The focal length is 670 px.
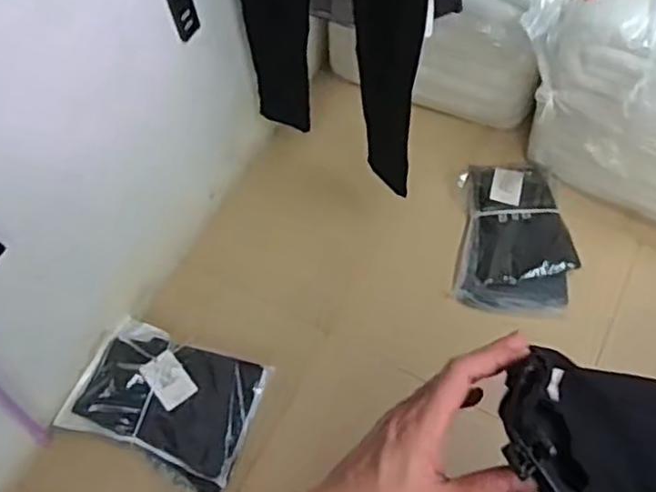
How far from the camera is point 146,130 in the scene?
4.637ft

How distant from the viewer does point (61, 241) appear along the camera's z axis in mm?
1409

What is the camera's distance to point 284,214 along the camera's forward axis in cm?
177.1

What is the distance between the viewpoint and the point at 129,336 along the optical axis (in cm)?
165.7

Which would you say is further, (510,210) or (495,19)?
(510,210)

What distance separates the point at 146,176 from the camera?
150.0 cm

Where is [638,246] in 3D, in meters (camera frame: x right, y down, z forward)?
(0.825, 0.002, 1.695)

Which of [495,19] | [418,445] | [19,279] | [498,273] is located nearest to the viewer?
[418,445]

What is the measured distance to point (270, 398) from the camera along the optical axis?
5.350 ft

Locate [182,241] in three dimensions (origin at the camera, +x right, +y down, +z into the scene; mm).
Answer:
(-351, -13, 1721)

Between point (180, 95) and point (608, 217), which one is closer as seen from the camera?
point (180, 95)

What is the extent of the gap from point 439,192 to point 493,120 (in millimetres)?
272

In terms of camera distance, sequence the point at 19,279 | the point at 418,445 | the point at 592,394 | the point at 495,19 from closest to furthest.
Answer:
the point at 418,445
the point at 592,394
the point at 19,279
the point at 495,19

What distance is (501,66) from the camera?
5.715 ft

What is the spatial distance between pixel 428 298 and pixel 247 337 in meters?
0.46

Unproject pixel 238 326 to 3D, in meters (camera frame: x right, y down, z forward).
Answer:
(-0.211, 0.197, 1.704)

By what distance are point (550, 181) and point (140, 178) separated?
1.03 m

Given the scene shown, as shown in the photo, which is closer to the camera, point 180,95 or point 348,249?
point 180,95

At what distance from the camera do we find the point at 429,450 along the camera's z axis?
426 mm

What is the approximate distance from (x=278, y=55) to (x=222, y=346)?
70.7 cm

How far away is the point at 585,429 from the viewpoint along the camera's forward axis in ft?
2.62

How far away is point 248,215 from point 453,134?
0.59 m

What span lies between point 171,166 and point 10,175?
1.246ft
